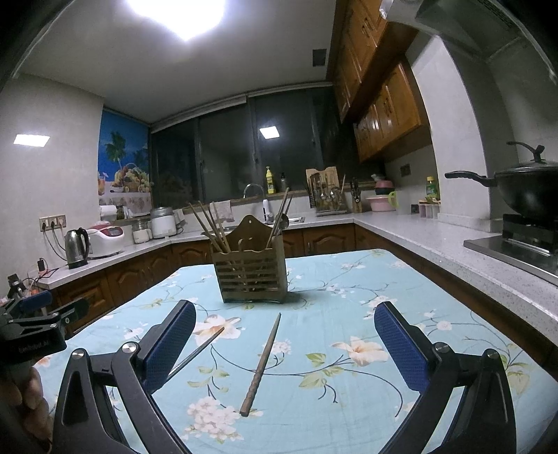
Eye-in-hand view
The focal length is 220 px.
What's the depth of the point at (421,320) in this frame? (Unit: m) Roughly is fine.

0.3 meters

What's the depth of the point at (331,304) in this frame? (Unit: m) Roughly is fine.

0.4 meters

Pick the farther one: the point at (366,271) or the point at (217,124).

the point at (217,124)

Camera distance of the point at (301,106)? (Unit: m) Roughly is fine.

2.0 meters

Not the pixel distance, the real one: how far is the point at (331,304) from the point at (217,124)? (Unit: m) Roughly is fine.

2.4 meters

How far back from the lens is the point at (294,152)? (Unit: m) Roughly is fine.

2.1 meters

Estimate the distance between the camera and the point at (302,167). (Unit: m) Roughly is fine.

2.1 meters

